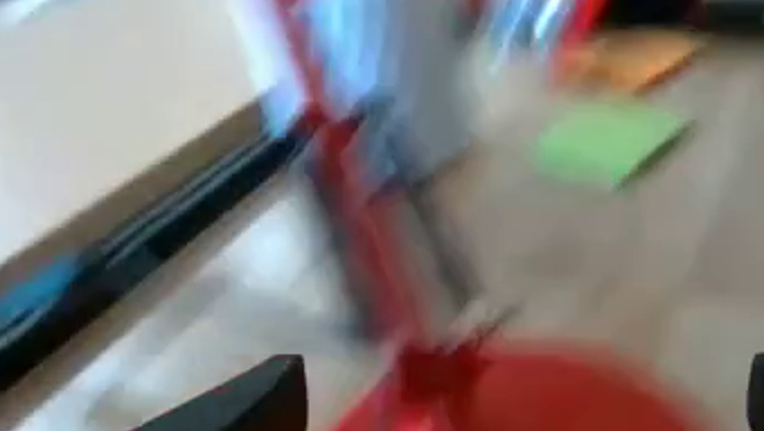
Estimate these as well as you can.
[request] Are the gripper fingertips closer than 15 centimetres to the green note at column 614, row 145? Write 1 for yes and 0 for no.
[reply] 0
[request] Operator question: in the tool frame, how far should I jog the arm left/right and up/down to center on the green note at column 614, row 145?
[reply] right 7.6 centimetres, down 3.1 centimetres
